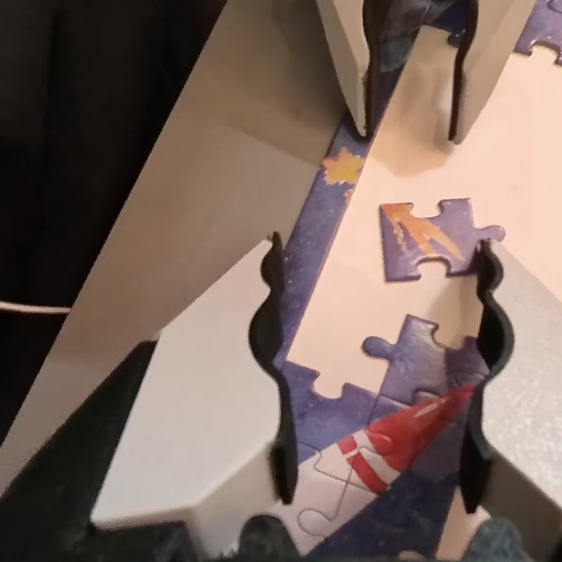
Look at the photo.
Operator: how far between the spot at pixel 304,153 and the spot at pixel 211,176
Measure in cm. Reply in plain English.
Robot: I get 3.3 centimetres.
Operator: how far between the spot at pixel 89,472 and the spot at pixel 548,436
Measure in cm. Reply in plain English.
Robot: I get 6.9 centimetres.
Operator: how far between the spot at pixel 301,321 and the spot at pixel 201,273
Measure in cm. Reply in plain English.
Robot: I get 3.8 centimetres.
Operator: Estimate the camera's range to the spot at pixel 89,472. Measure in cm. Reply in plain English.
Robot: Looks like 7.4 centimetres.
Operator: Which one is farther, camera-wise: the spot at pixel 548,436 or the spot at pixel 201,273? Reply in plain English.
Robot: My answer is the spot at pixel 201,273.
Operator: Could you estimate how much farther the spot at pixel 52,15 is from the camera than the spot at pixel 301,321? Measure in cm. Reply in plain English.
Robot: 2.7 centimetres behind.
